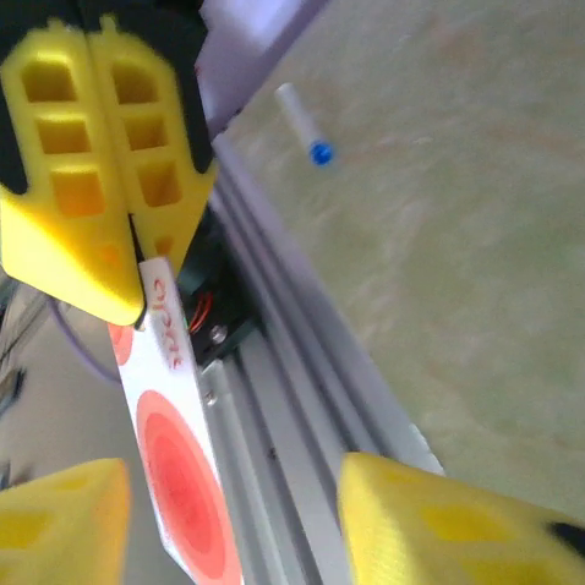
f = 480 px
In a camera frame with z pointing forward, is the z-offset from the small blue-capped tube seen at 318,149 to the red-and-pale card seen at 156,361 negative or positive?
negative
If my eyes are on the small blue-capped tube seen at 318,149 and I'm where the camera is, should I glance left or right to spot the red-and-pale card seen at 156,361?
left
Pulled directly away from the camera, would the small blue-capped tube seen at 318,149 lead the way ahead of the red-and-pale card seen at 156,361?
yes
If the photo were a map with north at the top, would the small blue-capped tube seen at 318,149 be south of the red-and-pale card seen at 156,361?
no
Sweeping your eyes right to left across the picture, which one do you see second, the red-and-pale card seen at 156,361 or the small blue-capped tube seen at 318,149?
the red-and-pale card
